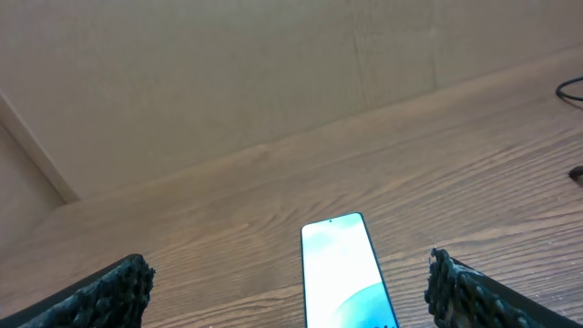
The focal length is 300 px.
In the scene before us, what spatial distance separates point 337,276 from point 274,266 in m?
0.074

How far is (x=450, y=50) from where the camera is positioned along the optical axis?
0.573m

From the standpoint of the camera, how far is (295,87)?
583 mm

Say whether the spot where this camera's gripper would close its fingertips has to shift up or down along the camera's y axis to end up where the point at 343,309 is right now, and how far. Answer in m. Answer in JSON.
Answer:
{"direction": "down", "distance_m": 0.094}

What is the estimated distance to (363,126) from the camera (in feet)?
1.830

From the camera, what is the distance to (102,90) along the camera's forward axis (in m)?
0.560

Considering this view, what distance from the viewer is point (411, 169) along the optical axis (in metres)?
0.401

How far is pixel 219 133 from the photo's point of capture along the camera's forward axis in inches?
24.18

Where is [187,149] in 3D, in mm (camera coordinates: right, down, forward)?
(-222, -31, 626)

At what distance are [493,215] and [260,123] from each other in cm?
43.5

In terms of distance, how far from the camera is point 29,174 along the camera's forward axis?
622mm

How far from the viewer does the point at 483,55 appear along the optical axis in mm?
581

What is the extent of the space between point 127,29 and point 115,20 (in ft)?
0.076

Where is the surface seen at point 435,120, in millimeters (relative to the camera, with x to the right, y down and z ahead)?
(241, -73, 494)

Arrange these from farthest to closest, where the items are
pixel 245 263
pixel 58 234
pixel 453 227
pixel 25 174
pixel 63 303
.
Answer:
1. pixel 25 174
2. pixel 58 234
3. pixel 245 263
4. pixel 453 227
5. pixel 63 303

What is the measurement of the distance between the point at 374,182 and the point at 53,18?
0.596 meters

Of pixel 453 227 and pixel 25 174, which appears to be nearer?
pixel 453 227

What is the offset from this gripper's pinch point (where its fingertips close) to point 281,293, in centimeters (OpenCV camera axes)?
(-0.9, 9.5, 19.9)

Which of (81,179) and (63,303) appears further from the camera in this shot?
(81,179)

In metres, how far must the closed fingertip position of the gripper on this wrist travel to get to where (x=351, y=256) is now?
0.228

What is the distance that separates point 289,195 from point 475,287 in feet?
1.194

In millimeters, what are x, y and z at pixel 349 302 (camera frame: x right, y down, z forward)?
(51, 124, 264)

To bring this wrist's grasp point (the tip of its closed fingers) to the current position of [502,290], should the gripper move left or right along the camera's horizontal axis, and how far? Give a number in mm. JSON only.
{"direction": "right", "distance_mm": 51}

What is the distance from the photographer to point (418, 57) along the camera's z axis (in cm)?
57.5

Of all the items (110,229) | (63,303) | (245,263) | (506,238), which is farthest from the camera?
(110,229)

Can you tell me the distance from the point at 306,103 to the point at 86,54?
41.4cm

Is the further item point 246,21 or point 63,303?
point 246,21
